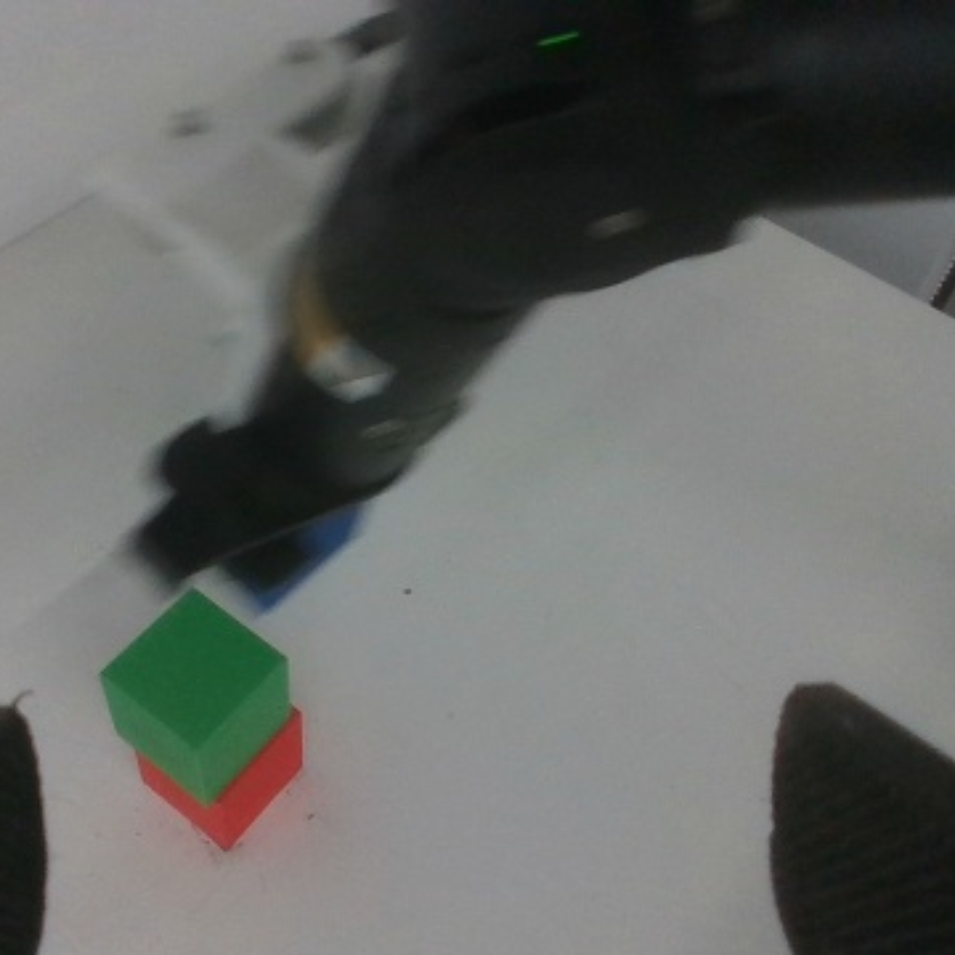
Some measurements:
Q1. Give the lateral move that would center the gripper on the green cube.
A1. left 66 millimetres

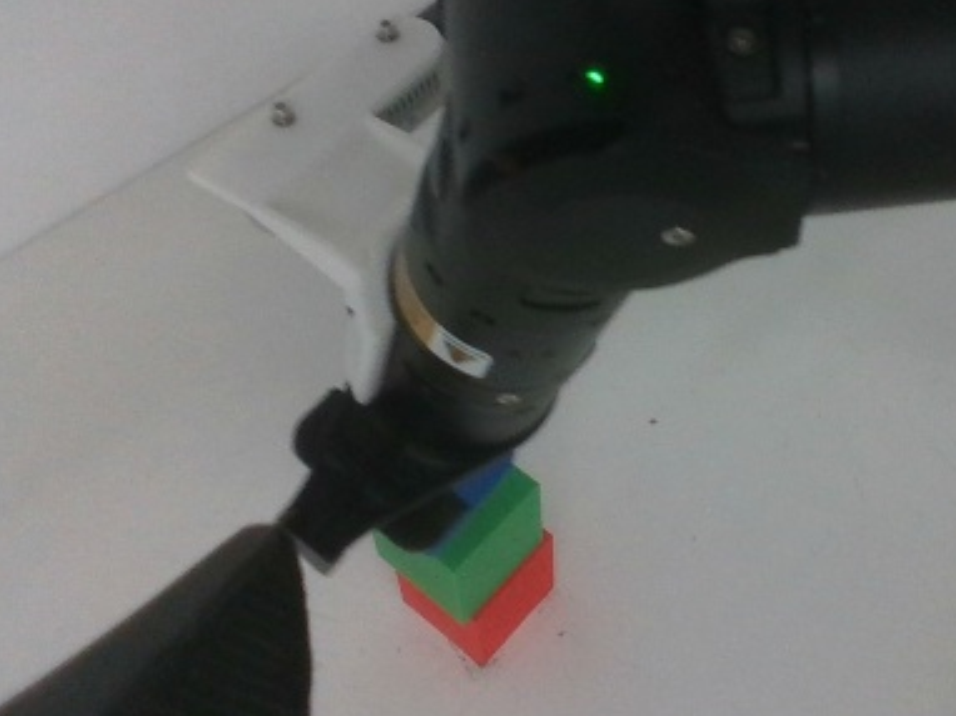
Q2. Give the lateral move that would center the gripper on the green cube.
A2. left 63 millimetres

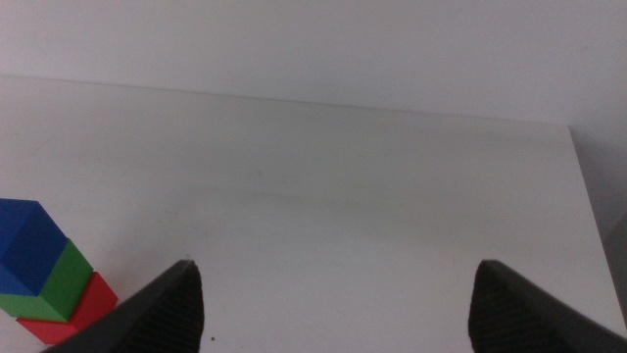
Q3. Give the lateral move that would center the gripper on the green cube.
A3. left 206 millimetres

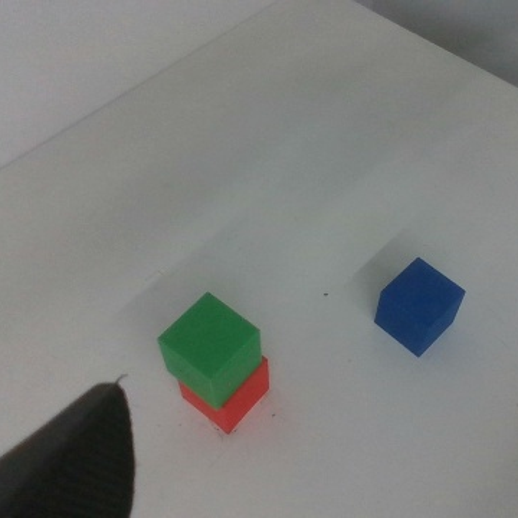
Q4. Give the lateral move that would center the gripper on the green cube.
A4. left 70 millimetres

